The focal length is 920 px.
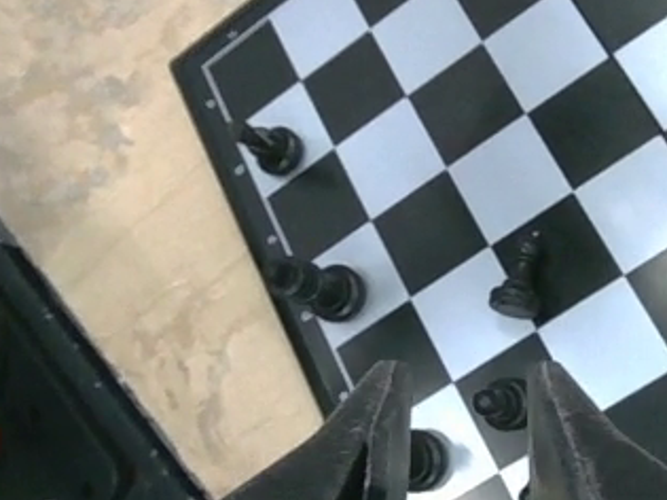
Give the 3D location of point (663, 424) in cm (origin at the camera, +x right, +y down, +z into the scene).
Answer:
(9.4, 5.0, 25.1)

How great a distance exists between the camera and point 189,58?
37.1cm

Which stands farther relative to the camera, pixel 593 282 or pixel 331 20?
pixel 331 20

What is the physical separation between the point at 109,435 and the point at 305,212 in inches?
4.72

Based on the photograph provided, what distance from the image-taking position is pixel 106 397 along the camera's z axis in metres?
0.371

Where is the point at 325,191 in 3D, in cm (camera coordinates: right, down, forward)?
(-0.2, -2.0, 32.5)

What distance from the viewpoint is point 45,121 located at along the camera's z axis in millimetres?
427

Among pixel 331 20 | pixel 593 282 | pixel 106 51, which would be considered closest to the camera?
pixel 593 282

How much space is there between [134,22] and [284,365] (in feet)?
0.559

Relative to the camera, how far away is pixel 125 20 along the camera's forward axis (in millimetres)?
415

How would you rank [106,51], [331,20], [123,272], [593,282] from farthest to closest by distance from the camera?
[106,51]
[123,272]
[331,20]
[593,282]

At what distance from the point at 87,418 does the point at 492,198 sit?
7.14 inches

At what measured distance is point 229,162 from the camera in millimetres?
349

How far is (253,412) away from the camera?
341 mm

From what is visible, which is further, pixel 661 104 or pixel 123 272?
pixel 123 272

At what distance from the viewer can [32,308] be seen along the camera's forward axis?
0.400m

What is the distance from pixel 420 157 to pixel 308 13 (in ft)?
0.252

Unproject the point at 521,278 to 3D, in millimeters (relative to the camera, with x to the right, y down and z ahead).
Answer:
(57, 9, 274)

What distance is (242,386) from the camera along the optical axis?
345mm

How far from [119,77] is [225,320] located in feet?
0.404

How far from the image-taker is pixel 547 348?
0.896 ft

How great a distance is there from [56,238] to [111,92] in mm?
66

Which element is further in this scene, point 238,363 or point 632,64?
point 238,363
